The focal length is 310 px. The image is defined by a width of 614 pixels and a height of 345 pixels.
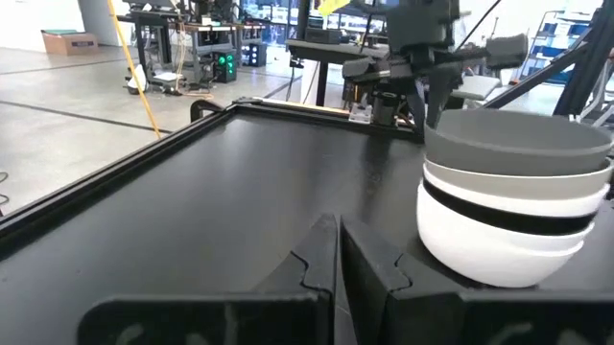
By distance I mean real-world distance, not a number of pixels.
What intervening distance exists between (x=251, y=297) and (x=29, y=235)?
1.365 feet

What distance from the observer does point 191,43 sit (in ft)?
15.969

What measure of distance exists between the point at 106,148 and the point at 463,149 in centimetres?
308.0

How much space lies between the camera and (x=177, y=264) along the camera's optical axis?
0.313 m

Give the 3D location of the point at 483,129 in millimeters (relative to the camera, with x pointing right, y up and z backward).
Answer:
(189, 50, -336)

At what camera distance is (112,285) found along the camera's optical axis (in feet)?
0.928

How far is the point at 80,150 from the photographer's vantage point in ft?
8.452

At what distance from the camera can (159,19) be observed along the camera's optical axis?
14.387ft

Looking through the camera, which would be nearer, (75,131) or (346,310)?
(346,310)

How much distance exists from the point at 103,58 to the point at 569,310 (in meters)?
7.227

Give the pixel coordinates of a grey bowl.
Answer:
(519, 144)

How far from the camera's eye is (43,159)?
2385 millimetres

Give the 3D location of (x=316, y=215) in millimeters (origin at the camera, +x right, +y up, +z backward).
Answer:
(9, -52, -414)

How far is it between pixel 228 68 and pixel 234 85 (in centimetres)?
37.2

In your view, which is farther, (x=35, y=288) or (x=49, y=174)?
(x=49, y=174)

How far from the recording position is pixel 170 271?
11.98 inches

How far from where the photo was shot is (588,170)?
0.232 metres

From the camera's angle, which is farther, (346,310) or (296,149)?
(296,149)
